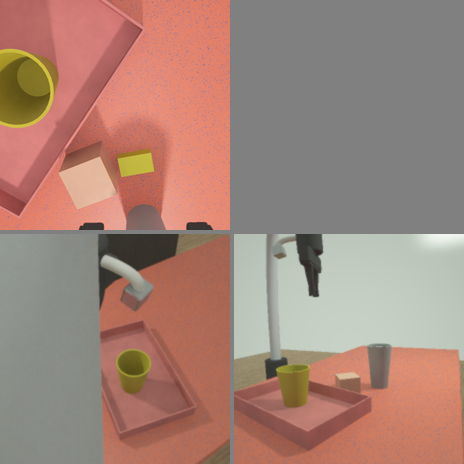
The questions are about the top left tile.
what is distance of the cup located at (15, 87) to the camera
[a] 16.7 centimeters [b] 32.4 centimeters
[b] 32.4 centimeters
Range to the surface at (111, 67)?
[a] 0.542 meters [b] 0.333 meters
[b] 0.333 meters
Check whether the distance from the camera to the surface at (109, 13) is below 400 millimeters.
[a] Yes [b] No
[a] Yes
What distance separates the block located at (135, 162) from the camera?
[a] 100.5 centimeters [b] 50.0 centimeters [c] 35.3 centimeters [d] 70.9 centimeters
[c] 35.3 centimeters
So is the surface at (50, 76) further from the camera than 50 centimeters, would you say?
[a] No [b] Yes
[a] No
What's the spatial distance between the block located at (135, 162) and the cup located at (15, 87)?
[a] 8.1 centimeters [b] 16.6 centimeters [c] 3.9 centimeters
[b] 16.6 centimeters
